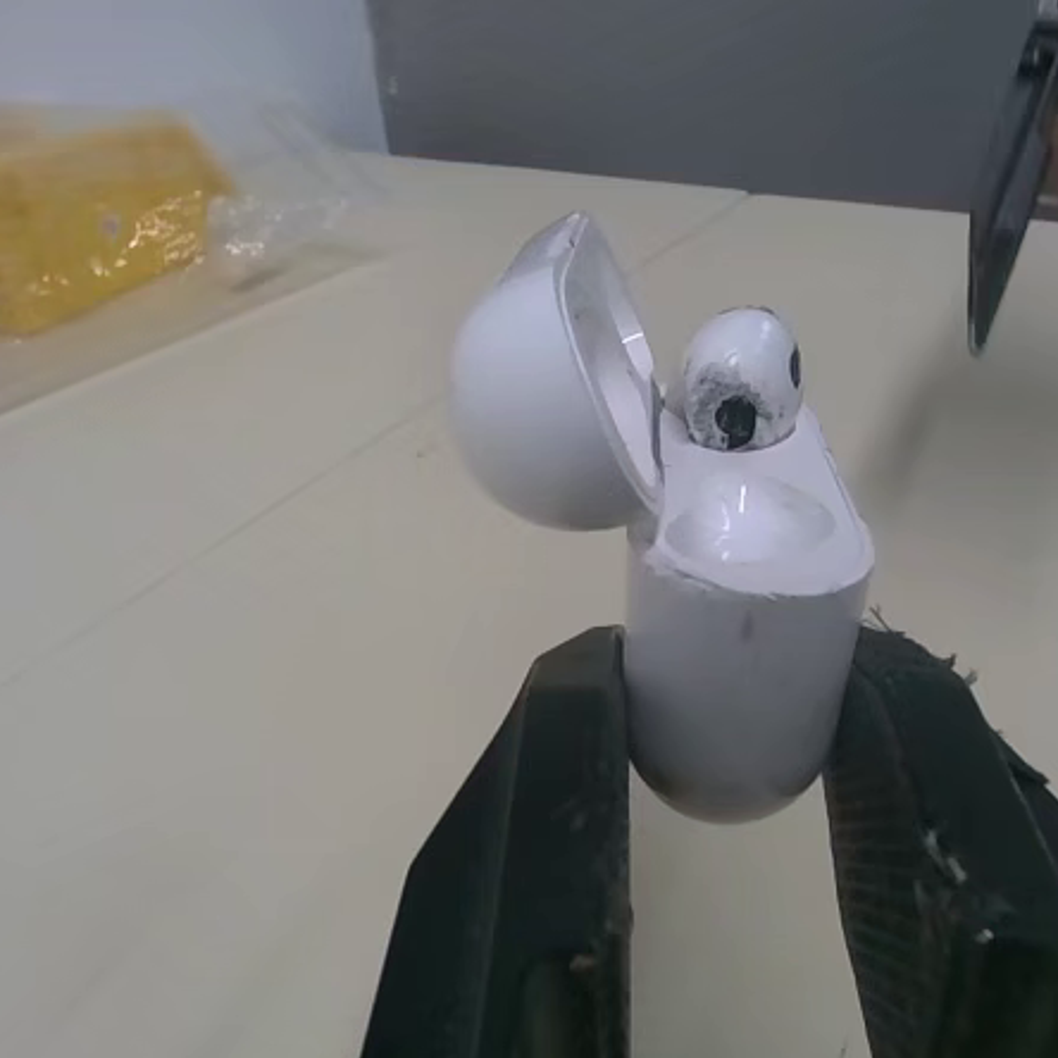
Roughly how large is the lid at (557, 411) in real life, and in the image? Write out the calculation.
Real size ≈ 2.2 cm
Edge pixels: (508, 270), (599, 528)
Apparent size = √((599 - 508)² + (528 - 270)²) = 274 px
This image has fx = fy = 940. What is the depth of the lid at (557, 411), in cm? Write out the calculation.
Depth = focal length × real size / apparent size = 940 × 2.2 / 274 = 7.5 cm
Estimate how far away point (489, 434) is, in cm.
7.1
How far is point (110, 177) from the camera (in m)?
0.45
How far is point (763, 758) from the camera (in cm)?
7.9
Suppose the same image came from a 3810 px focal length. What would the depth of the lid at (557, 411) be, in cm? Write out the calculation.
Depth = focal length × real size / apparent size = 3810 × 2.2 / 274 = 30.6 cm
